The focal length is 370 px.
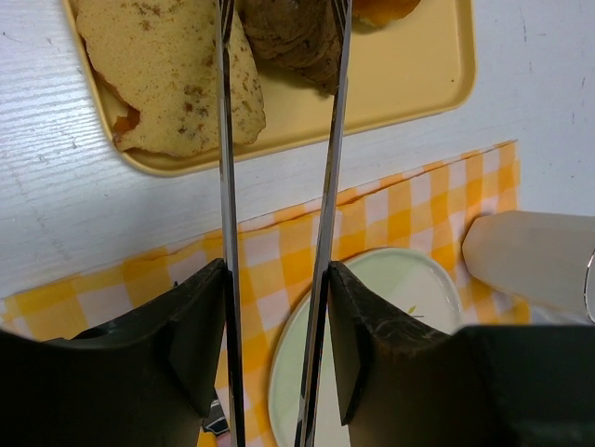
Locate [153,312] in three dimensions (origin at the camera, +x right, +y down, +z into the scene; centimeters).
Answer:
(-3.4, 2.1, 9.0)

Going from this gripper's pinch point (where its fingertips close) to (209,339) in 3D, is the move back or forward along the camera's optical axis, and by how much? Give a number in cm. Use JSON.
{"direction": "back", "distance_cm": 3.3}

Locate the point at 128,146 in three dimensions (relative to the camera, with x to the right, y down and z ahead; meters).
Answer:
(-0.085, -0.042, 0.191)

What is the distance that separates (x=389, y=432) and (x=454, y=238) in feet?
1.04

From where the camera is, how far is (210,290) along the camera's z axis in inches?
4.61

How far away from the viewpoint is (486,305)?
1.262ft

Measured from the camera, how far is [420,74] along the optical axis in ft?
1.01

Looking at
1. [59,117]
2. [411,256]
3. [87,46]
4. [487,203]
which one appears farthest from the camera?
[487,203]

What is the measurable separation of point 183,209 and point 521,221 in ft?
0.93

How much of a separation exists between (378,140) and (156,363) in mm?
266

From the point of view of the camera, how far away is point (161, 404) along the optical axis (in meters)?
0.08

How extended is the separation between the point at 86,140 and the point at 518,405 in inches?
9.00

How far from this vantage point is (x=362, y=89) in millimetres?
282

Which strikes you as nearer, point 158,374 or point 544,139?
point 158,374

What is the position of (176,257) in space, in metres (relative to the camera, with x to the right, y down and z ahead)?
(-0.071, 0.019, 0.225)

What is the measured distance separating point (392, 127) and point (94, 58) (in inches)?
8.74

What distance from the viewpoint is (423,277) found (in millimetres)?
331

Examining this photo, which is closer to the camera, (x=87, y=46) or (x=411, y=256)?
(x=87, y=46)

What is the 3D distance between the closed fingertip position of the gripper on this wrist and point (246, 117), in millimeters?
110

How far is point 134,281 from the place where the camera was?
8.50 inches

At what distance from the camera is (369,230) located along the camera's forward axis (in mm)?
293

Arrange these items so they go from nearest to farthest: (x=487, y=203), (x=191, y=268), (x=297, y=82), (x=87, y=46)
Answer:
(x=87, y=46) → (x=191, y=268) → (x=297, y=82) → (x=487, y=203)

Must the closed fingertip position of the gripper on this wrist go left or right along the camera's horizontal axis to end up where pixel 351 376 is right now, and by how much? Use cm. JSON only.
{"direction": "right", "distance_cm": 2.0}

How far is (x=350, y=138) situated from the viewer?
28.6 cm

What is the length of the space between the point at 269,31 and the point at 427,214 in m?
0.20

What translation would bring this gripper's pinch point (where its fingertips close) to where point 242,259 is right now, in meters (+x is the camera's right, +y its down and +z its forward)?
(-0.028, 0.005, 0.100)

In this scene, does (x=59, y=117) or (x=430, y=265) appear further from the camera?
(x=430, y=265)
